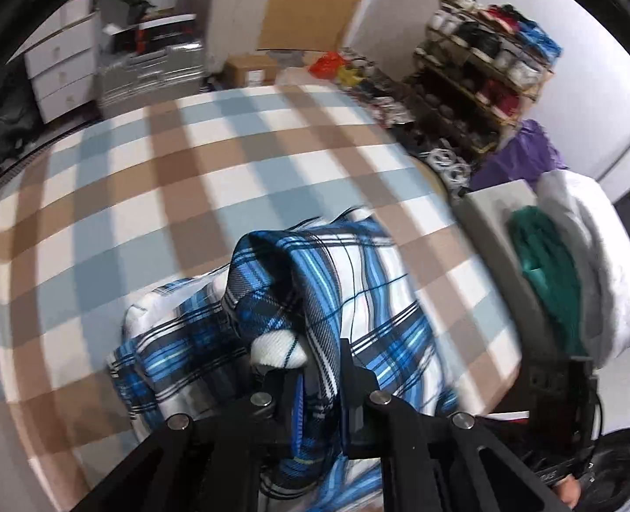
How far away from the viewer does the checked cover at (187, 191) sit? about 0.283 m
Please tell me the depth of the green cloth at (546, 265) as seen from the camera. about 0.299 m
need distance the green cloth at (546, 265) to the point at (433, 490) about 0.418 m
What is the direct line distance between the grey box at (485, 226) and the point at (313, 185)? about 0.259 m
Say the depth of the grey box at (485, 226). about 0.347 m
